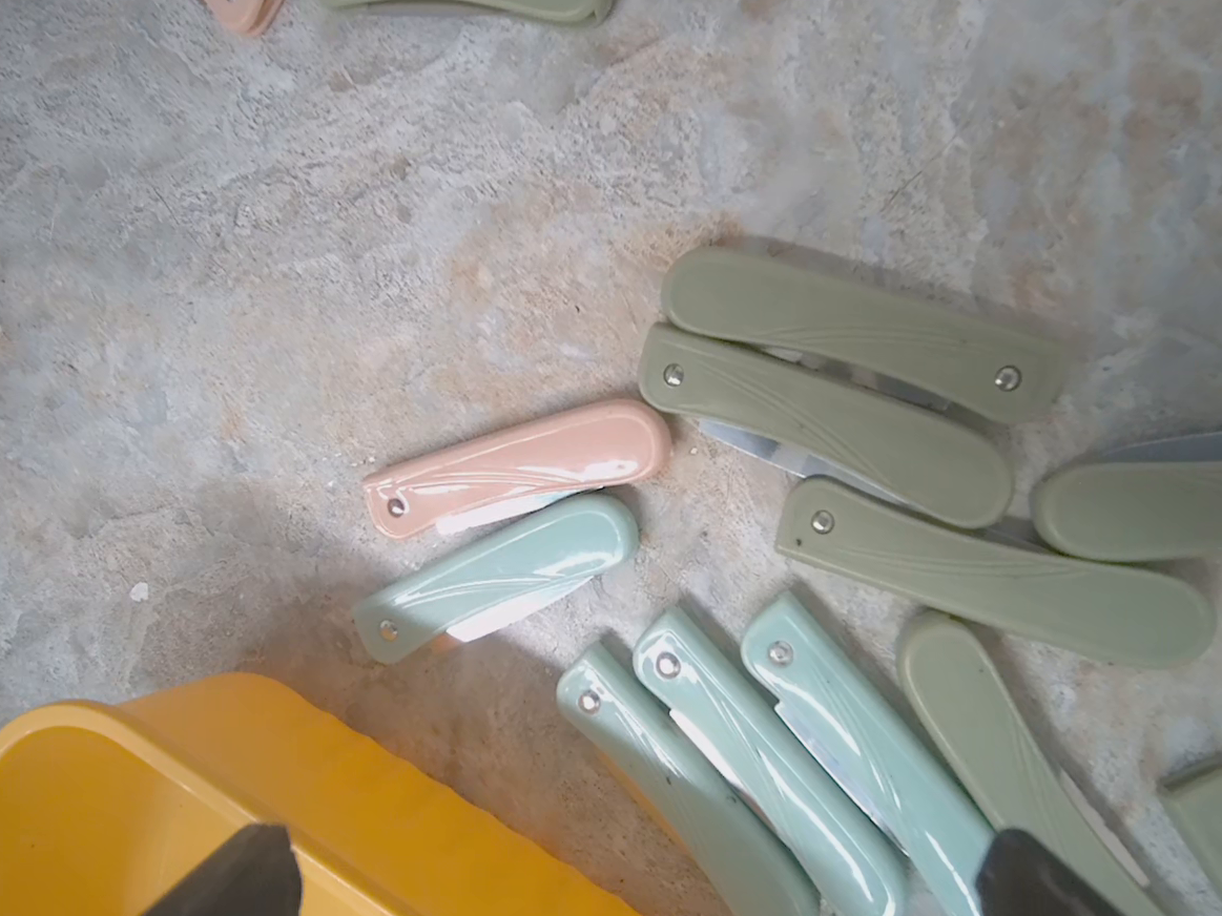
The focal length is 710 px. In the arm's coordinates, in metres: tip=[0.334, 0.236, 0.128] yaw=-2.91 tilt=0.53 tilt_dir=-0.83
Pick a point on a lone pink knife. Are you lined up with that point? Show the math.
Lone pink knife: pixel (519, 465)
Spot straight below the gripper: (739, 643)
Gap right in the image ≈ -0.065 m
Gap up in the image ≈ 0.045 m
Image right, in the arm's axes = (cos(yaw), sin(yaw)) = (cos(-2.91), sin(-2.91)) = (-0.973, -0.230)
Image up, in the arm's axes = (-sin(yaw), cos(yaw)) = (0.230, -0.973)
Move = gap right × image right + gap up × image up = -0.065 × (-0.973, -0.230) + 0.045 × (0.230, -0.973) = (0.074, -0.029) m
Goal = tip + move = (0.334, 0.236) + (0.074, -0.029) = (0.408, 0.207) m
Distance to move = √(0.074² + (-0.029)²) = 0.079 m
Lined up (within 0.02 m)? 0.079 ≥ 0.02, so no
